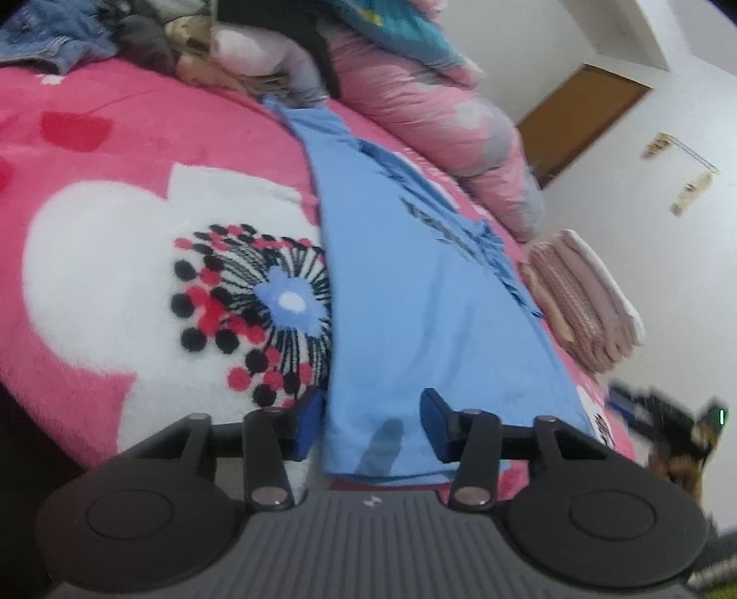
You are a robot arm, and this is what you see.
Query: Between the light blue T-shirt at pixel x=415, y=286 and the brown door at pixel x=585, y=115, how far is it? In centimeters, please.
Result: around 259.4 cm
Query: So how far is the pink flowered blanket at pixel x=115, y=148 from point x=308, y=296? In centimeters, please.
Result: around 14.6 cm
Query: How far off is point x=536, y=73 from whoever took this picture? In centimeters, please.
Result: around 204.9 cm
